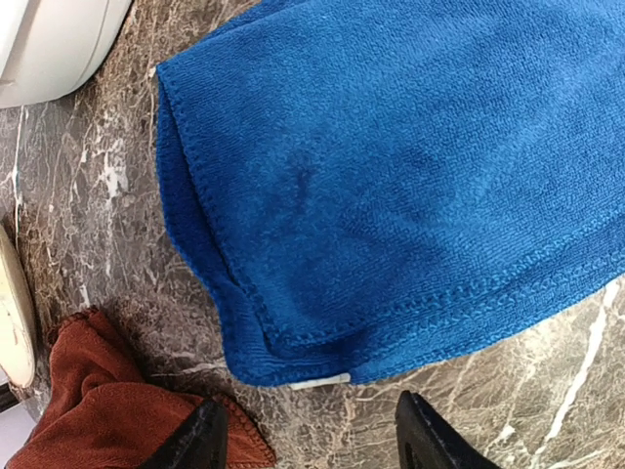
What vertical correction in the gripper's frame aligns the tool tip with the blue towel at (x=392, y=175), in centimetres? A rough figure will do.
up: 6
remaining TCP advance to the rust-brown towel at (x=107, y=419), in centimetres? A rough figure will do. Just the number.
3
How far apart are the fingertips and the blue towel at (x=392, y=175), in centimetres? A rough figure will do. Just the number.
8
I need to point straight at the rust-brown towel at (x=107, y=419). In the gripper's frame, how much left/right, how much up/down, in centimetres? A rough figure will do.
left: 12, down: 8
